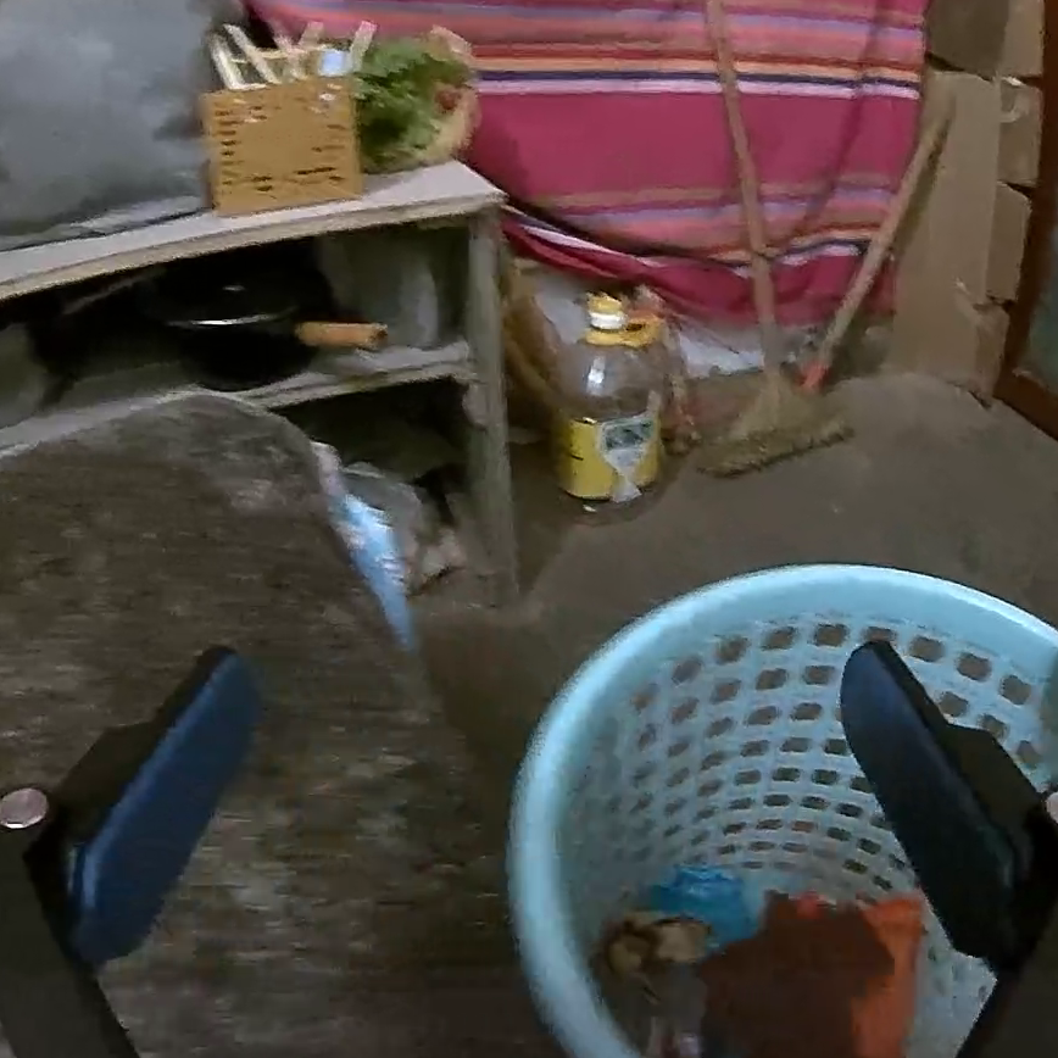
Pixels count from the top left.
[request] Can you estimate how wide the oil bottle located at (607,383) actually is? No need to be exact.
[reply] 6 inches.
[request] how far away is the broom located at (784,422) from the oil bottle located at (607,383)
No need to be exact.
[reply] 16 inches.
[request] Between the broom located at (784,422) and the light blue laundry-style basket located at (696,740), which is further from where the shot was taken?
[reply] The broom.
